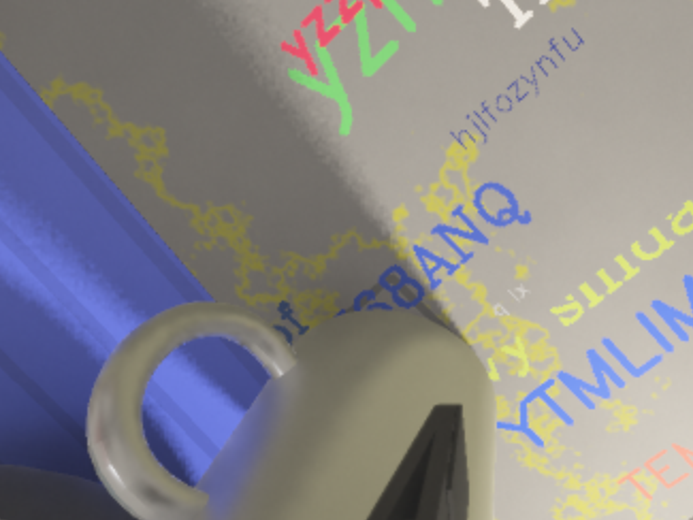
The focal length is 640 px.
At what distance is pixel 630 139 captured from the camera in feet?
0.60

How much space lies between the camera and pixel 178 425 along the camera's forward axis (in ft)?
0.85

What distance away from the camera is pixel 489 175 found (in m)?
0.20

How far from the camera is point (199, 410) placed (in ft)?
0.84

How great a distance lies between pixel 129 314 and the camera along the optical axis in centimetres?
24.8

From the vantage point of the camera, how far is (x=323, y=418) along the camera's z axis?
6.45 inches
